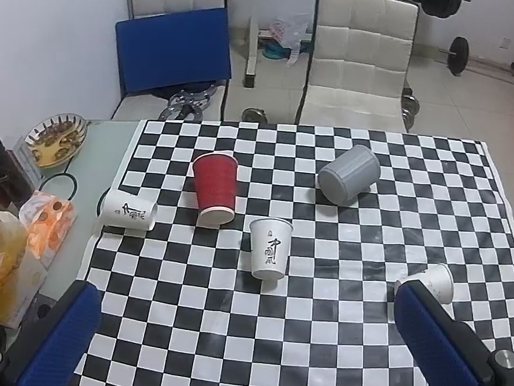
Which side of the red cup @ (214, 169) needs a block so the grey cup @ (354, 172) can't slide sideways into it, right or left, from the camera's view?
Right.
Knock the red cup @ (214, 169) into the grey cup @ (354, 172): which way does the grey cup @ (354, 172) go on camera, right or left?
Right.
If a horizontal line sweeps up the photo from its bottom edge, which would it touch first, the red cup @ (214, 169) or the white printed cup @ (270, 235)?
The white printed cup.
